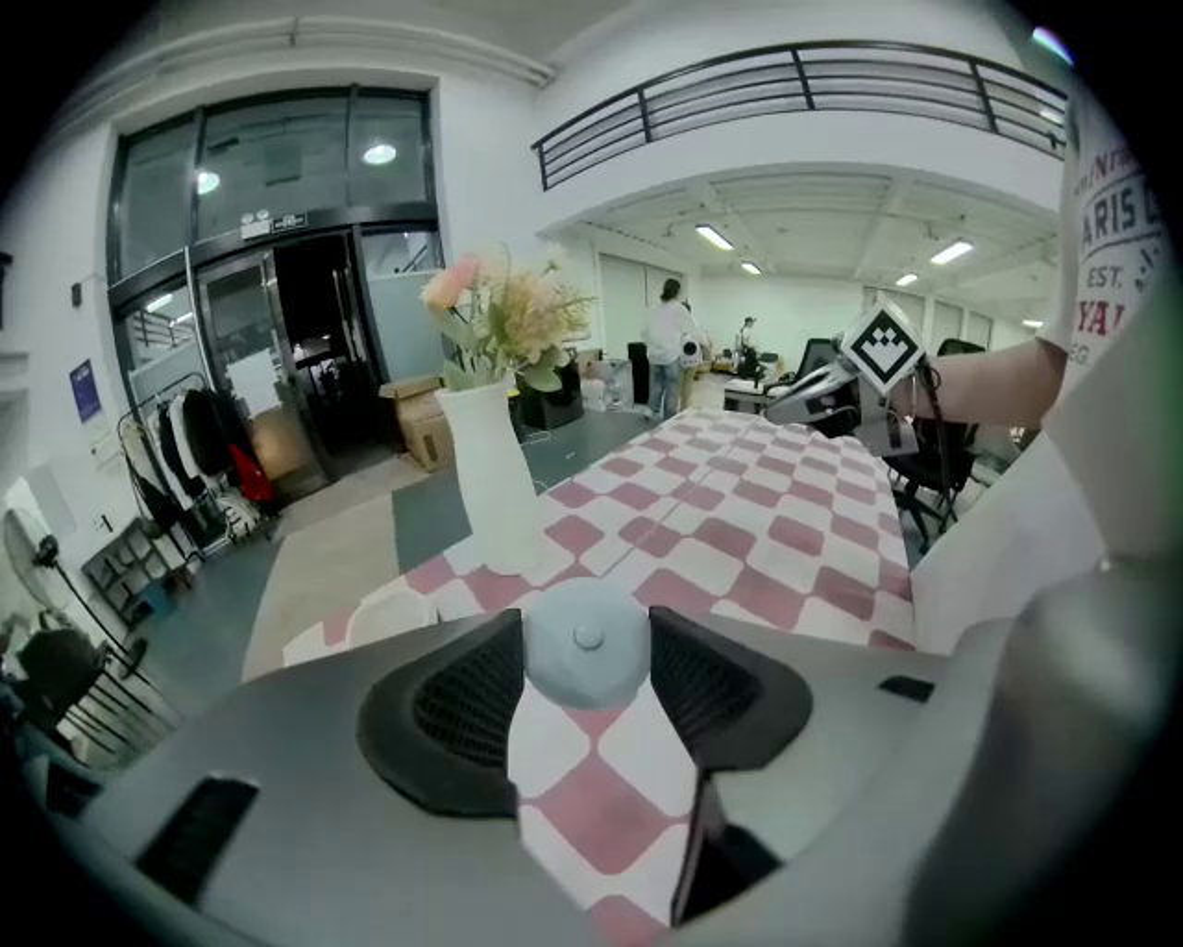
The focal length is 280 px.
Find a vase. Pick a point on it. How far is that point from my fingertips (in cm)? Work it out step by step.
Where the fingertips would meet: pixel (604, 603), depth ≈ 11.0 cm
Vase: pixel (494, 478), depth ≈ 29.3 cm
Forward = object depth - fingertip depth = 29.3 - 11.0 = 18.3 cm
Right of the fingertips ≈ -10.6 cm
Down from the fingertips ≈ -5.0 cm
Straight-line distance = √(forward² + right² + down²) = √(18.3² + (-10.6)² + (-5.0)²) = 21.7 cm
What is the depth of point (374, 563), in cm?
135.8
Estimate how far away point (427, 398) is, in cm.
237.9
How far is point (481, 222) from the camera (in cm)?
227.8
